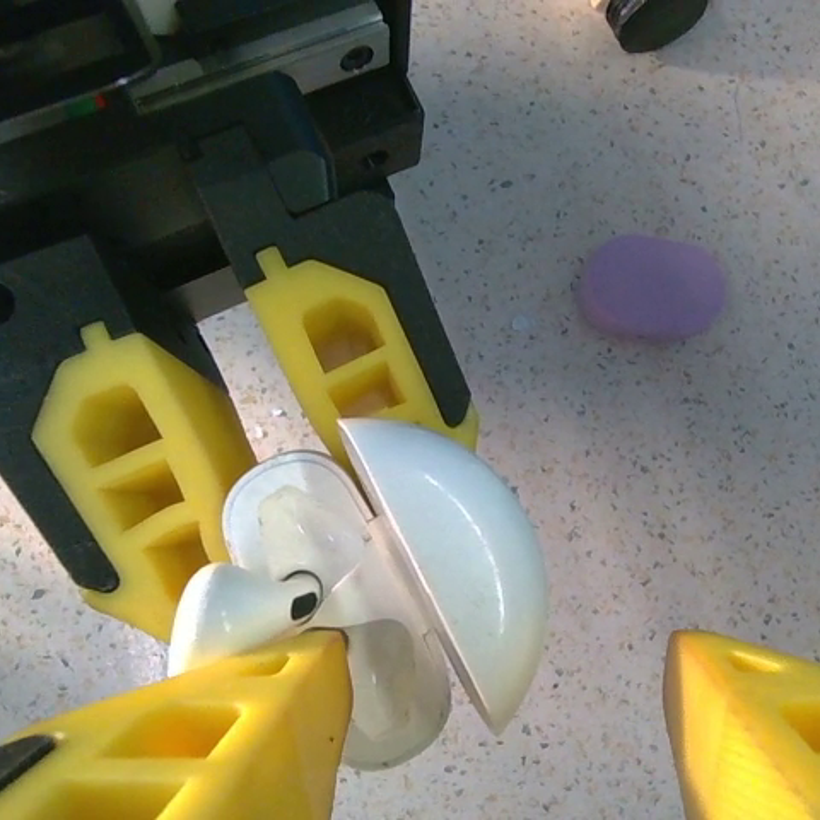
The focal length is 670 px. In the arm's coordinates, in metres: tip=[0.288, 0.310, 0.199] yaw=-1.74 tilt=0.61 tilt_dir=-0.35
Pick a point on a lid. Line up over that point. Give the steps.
Lid: pixel (467, 550)
Where the gripper would land: (504, 665)
Offset right in the picture ~ -0.006 m
Offset up in the picture ~ 0.016 m
Picture right, in the arm's axes = (cos(yaw), sin(yaw)) = (cos(-1.74), sin(-1.74)) = (-0.168, -0.986)
Picture up, in the arm's axes = (-sin(yaw), cos(yaw)) = (0.986, -0.168)
Move = offset right * picture right + offset up * picture up = -0.006 * (-0.168, -0.986) + 0.016 * (0.986, -0.168) = (0.017, 0.003) m
Target = tip + move = (0.288, 0.310) + (0.017, 0.003) = (0.305, 0.313) m
Length of the move = sqrt(0.017**2 + 0.003**2) = 0.017 m
Lined up before the move (within 0.02 m)? 0.017 < 0.02, so yes
